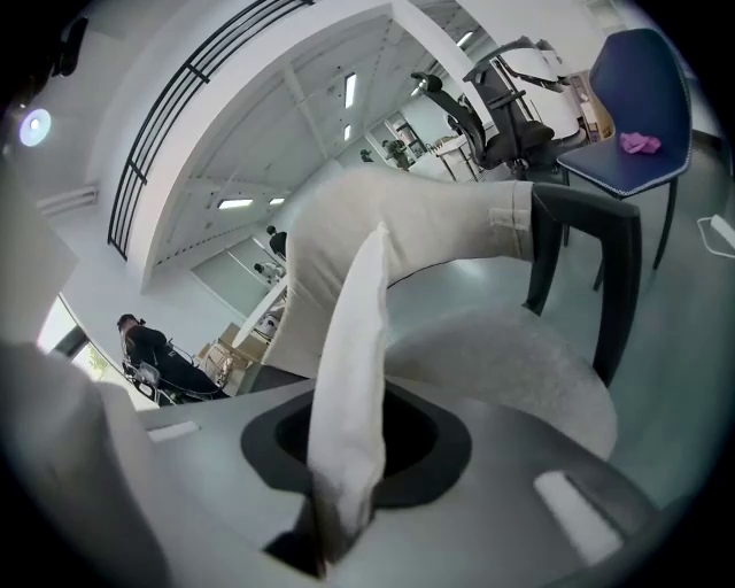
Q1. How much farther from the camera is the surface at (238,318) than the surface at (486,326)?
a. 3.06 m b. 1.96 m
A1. a.

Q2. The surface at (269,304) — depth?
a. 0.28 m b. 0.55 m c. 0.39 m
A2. b.

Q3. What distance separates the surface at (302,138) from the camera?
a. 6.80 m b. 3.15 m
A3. b.

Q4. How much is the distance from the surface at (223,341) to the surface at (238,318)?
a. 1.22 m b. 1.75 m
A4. a.

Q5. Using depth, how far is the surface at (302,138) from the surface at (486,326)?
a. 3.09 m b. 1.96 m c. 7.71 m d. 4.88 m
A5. d.

